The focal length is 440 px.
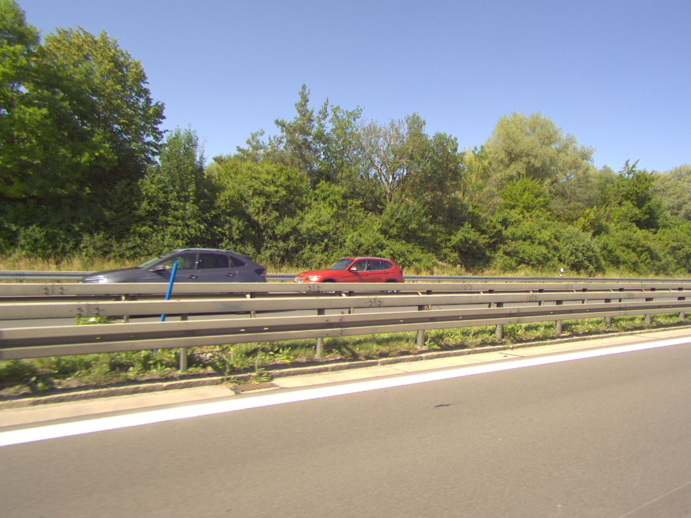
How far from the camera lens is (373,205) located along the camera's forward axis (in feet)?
108

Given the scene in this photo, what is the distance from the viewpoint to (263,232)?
2603cm

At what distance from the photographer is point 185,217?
75.5ft

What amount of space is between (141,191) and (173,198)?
5.70 feet

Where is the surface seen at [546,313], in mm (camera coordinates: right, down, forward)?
(4143, 1082, 9050)

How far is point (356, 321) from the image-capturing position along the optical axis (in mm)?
6647

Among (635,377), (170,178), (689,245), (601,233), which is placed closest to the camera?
(635,377)

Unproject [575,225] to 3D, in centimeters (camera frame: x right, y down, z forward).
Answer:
(2198, -310, 4216)

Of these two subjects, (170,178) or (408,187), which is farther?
(408,187)

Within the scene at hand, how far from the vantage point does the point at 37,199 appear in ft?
73.4

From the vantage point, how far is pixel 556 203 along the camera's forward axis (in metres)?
47.4

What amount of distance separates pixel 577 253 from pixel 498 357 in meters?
39.1

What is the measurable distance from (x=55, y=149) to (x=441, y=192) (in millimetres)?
27110

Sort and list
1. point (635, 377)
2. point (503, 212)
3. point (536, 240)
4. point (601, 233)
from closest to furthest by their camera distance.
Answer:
1. point (635, 377)
2. point (503, 212)
3. point (536, 240)
4. point (601, 233)

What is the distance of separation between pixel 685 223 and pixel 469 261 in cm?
4578

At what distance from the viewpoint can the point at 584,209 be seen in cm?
4748

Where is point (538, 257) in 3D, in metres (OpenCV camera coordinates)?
(17.05, -0.07, 38.88)

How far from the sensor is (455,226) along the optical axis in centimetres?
3478

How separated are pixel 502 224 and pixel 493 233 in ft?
5.99

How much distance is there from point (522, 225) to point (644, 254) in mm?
20298

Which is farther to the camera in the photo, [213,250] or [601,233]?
[601,233]

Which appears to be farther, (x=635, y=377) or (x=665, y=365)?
(x=665, y=365)

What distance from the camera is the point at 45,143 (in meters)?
19.9
